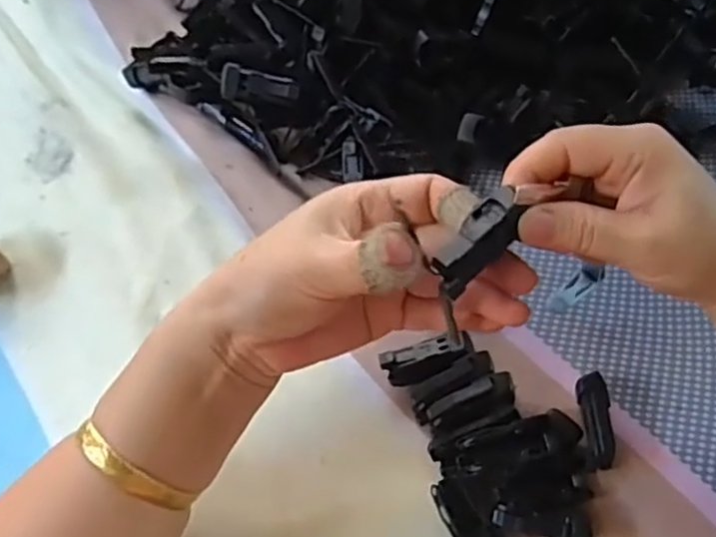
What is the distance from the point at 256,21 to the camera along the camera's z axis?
0.483 m

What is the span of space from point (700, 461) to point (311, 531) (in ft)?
0.638

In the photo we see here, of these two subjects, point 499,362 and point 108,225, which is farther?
point 108,225

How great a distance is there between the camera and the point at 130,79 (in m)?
0.497

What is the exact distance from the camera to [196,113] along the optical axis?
487 mm

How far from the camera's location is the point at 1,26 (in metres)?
0.561

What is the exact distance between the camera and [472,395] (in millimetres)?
333

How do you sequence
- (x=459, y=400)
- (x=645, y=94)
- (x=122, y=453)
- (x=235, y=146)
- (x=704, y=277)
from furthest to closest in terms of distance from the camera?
(x=235, y=146) → (x=645, y=94) → (x=459, y=400) → (x=122, y=453) → (x=704, y=277)

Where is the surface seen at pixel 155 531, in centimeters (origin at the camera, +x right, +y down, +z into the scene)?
(-7.8, 10.7, 30.1)

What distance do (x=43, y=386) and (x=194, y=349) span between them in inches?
5.70

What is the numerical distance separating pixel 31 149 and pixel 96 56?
0.084m

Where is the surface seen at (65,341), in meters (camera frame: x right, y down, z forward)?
(-0.150, 0.040, 0.412)

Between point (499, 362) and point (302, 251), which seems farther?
point (499, 362)

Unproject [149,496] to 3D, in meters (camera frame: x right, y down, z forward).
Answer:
(-0.079, 0.091, 0.296)

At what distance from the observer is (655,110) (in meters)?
0.413

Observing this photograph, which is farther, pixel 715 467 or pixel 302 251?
pixel 715 467

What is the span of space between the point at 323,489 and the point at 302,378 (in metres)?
0.060

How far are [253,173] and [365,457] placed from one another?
197 millimetres

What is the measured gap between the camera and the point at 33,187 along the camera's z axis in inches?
18.76

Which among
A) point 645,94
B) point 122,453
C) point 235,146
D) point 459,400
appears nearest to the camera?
point 122,453

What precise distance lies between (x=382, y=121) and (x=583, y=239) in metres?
0.207

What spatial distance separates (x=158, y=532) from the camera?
302 mm

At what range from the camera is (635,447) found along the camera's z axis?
0.320 m
